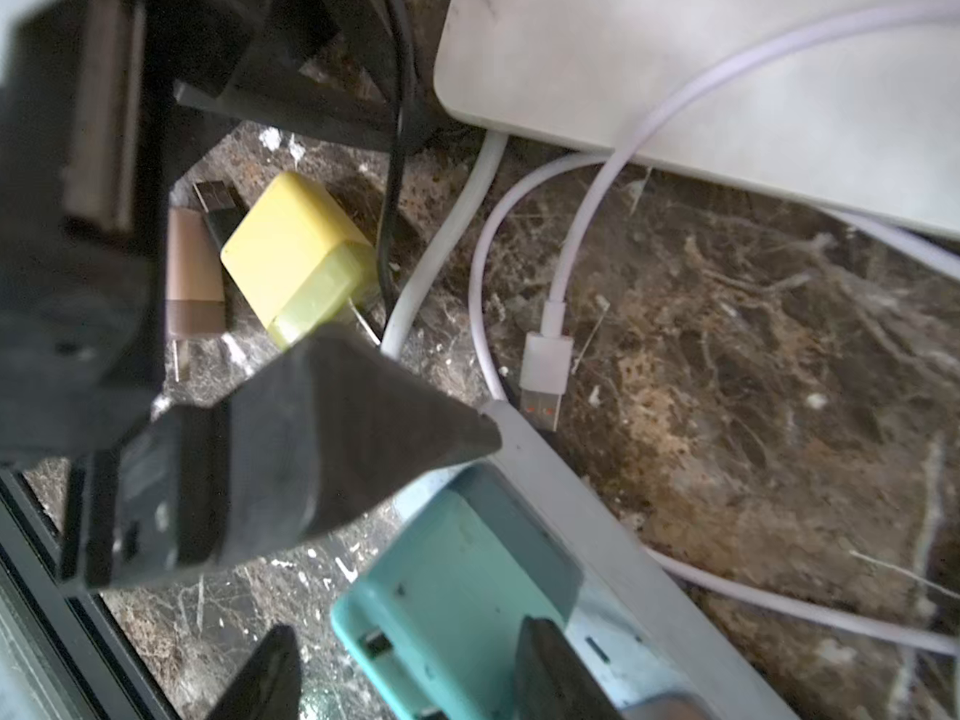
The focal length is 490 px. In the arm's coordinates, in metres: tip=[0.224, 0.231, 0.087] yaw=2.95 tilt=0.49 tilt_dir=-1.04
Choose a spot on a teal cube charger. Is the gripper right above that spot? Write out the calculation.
Teal cube charger: pixel (429, 616)
Going straight down, the gripper lands at: (411, 650)
Offset right in the picture ~ 0.003 m
Offset up in the picture ~ 0.006 m
Picture right, in the arm's axes = (cos(yaw), sin(yaw)) = (cos(2.95), sin(2.95)) = (-0.982, 0.190)
Picture up, in the arm's axes = (-sin(yaw), cos(yaw)) = (-0.190, -0.982)
Move = offset right * picture right + offset up * picture up = 0.003 * (-0.982, 0.190) + 0.006 * (-0.190, -0.982) = (-0.004, -0.005) m
Goal = tip + move = (0.224, 0.231) + (-0.004, -0.005) = (0.220, 0.226) m
Distance to move = sqrt((-0.004)**2 + (-0.005)**2) = 0.006 m
Lined up (within 0.02 m)? 0.006 < 0.02, so yes
